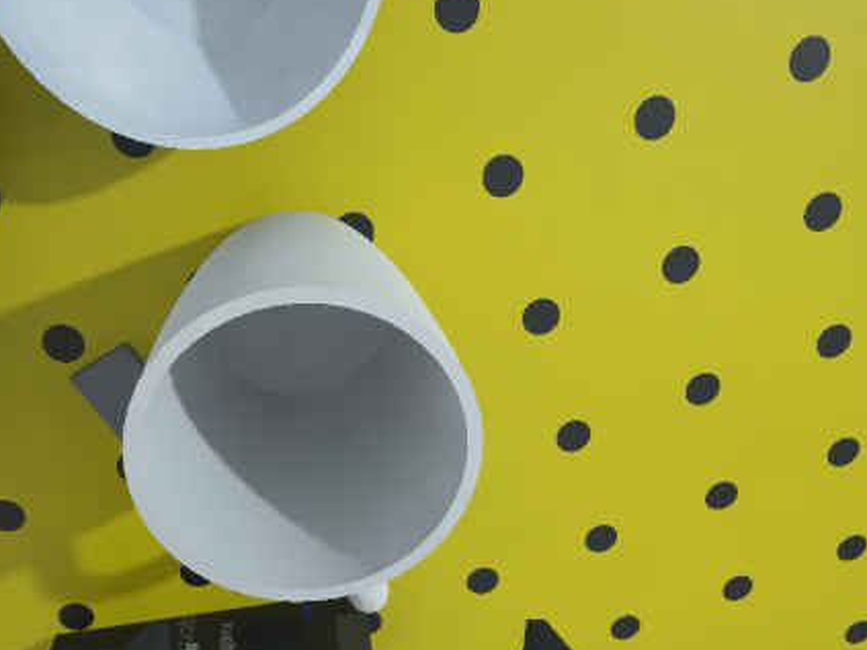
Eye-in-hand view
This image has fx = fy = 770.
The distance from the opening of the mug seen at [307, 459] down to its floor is 0.095 m.
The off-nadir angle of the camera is 22°.
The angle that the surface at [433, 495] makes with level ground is 90°.
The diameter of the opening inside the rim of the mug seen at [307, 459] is 0.069 m.
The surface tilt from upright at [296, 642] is 0°.
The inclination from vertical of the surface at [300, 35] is 42°.
